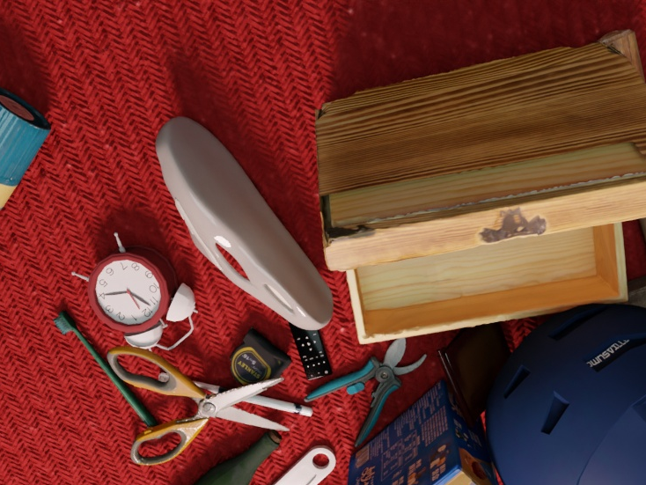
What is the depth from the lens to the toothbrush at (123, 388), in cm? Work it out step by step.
Opposite edges: (58, 314), (152, 426)
Actual size across the view ≈ 17.3 cm
Size in pixels = √((152 − 58)² + (426 − 314)²) = 146 px
Focal length ≈ 810 px
Depth = focal length × actual size ÷ size in pixels = 810 × 17.3 ÷ 146 = 96.0 cm
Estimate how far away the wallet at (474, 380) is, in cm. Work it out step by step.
Opposite edges: (458, 333), (484, 410)
Actual size across the view ≈ 8.8 cm
Size in pixels = √((484 − 458)² + (410 − 333)²) = 81 px
Depth = focal length × actual size ÷ size in pixels = 810 × 8.8 ÷ 81 = 88.0 cm
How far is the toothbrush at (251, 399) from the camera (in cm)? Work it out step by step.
Opposite edges: (158, 377), (313, 413)
Actual size across the view ≈ 18.7 cm
Size in pixels = √((313 − 158)² + (413 − 377)²) = 159 px
Depth = focal length × actual size ÷ size in pixels = 810 × 18.7 ÷ 159 = 95.3 cm
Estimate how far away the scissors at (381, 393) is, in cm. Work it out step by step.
Opposite edges: (305, 400), (426, 355)
Actual size across the view ≈ 14.9 cm
Size in pixels = √((426 − 305)² + (400 − 355)²) = 129 px
Depth = focal length × actual size ÷ size in pixels = 810 × 14.9 ÷ 129 = 93.6 cm
